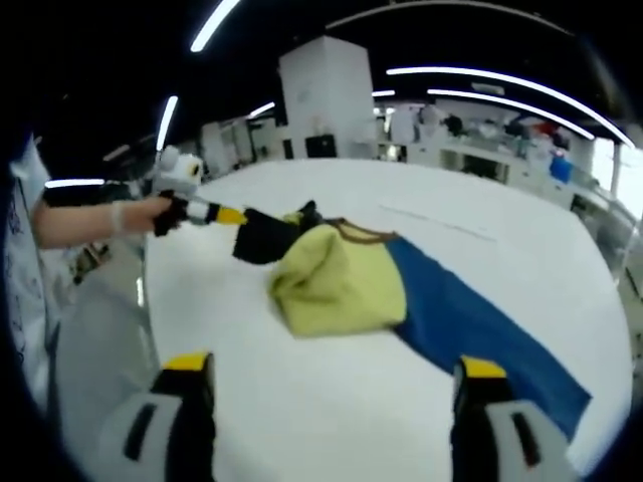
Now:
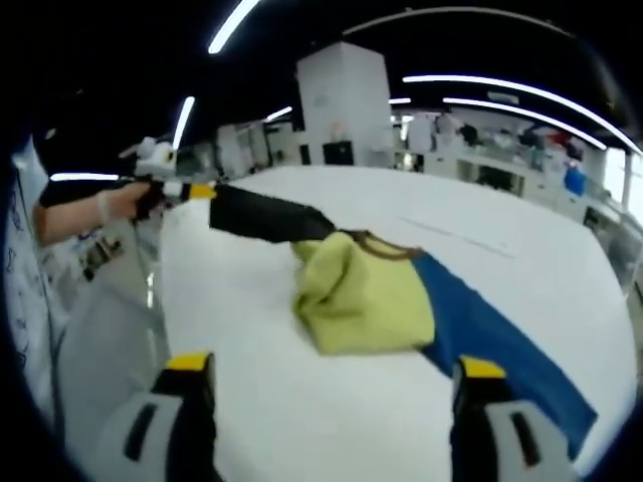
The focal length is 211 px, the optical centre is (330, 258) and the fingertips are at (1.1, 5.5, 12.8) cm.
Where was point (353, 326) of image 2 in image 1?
[328, 310]
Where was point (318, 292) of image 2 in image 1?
[296, 275]
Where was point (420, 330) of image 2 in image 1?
[392, 310]
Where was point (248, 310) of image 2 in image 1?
[227, 296]
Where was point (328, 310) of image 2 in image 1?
[303, 294]
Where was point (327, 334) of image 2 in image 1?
[299, 316]
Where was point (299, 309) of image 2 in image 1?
[275, 291]
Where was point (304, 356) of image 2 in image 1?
[281, 340]
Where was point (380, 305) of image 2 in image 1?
[356, 290]
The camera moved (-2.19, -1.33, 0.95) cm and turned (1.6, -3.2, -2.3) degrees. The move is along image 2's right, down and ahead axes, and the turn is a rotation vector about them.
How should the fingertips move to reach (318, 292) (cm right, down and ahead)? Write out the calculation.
In image 1: (296, 275)
Lens distortion: small
Corrected for the turn = (296, 275) rotated by (-1.6, 3.2, 2.3) degrees = (307, 280)
Shift in y = 280 - 292 = -12 px
Pixels from centre = 280 - 258 = 22 px
Depth = (focal length * move down - pixels from centre * move ahead) / shift = (211 * (-1.33) - 22 * 0.95) / (-12) = (-280.63 - 20.9) / (-12) = -301.53 / (-12) = 25.1 cm
Right of the camera = (x - centre x) * depth / focal length = (318 - 330) * 25.1 / 211 = -1.4 cm
Down from the camera = (y - centre y) * depth / focal length = (292 - 258) * 25.1 / 211 = 4.0 cm
Offset = (right, down, depth) - fingertips = (-1.4, 4.0, 25.1) - (1.1, 5.5, 12.8) = (-2.5, -1.5, 12.3) cm
Between the fingers? no
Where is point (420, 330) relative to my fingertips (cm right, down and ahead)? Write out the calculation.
In image 1: (392, 310)
Lens distortion: too large to triangulate
Estimated depth ~ 22.7 cm
Right of the camera ~ 10.8 cm
Down from the camera ~ 8.7 cm
Offset = (right, down, depth) - fingertips = (10.8, 8.7, 22.7) - (1.1, 5.5, 12.8) = (9.7, 3.2, 9.9) cm
Between the fingers? no
